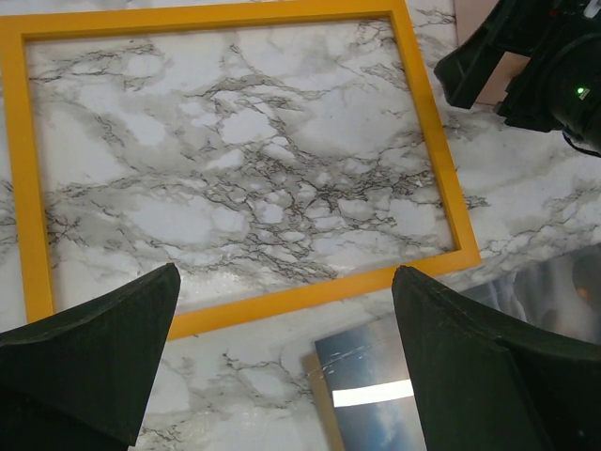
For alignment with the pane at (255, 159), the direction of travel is left.
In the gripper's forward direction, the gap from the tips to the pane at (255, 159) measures 226mm.
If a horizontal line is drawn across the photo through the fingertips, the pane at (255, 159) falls above it.
